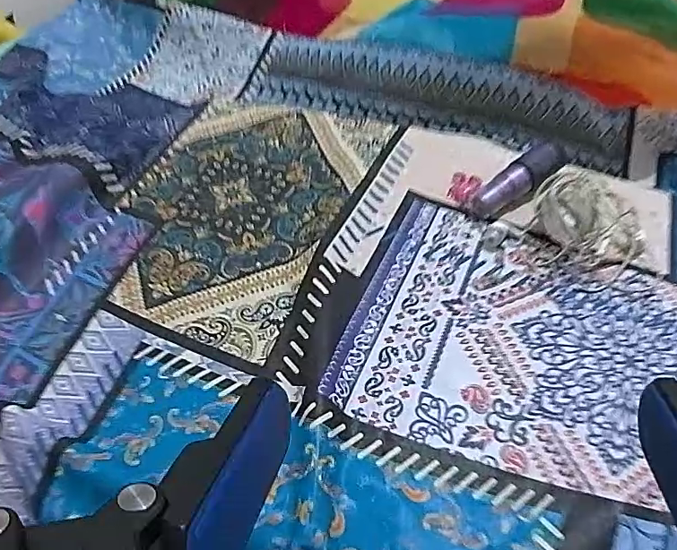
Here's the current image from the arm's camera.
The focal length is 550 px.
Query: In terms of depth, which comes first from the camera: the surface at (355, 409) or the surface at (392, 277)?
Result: The surface at (355, 409)
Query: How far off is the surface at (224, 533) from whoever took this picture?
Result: Approx. 8.8 cm
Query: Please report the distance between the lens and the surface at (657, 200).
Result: Approx. 37.0 cm
